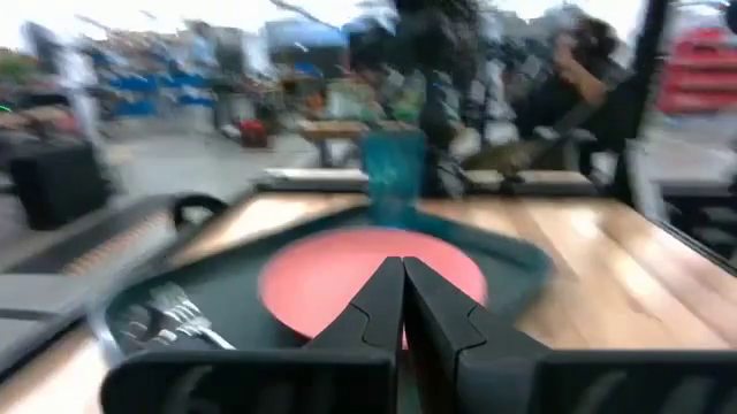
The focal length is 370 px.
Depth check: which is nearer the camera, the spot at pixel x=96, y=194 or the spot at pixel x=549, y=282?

spot at pixel x=549, y=282

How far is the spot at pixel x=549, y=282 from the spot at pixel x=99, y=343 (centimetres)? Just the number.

48.7

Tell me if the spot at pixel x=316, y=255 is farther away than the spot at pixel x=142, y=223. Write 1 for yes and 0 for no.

0

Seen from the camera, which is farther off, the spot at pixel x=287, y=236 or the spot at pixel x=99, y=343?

spot at pixel x=287, y=236

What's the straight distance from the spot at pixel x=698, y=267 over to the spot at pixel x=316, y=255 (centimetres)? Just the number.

48.6

